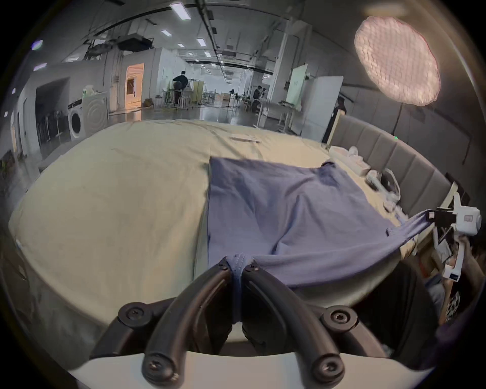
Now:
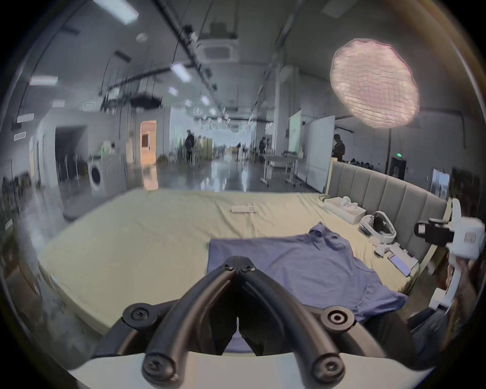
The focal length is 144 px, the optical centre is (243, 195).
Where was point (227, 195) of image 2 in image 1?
[224, 125]
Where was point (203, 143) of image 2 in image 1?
[194, 86]
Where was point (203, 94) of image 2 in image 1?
[200, 36]
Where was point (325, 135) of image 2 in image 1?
[330, 92]
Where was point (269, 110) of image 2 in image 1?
[270, 61]
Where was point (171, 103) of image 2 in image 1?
[163, 45]
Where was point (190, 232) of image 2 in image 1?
[182, 152]
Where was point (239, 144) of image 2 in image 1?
[232, 91]
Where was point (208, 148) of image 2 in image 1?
[198, 91]
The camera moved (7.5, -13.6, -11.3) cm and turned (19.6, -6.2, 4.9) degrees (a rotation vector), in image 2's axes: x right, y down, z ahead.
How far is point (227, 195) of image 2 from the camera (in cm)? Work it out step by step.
Same point in image 1: (224, 125)
Lens distortion: too large to triangulate
Estimated depth ≈ 113.5 cm
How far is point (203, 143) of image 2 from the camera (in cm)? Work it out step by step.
Same point in image 1: (194, 86)
Lens distortion: too large to triangulate
Estimated depth ≈ 678.6 cm
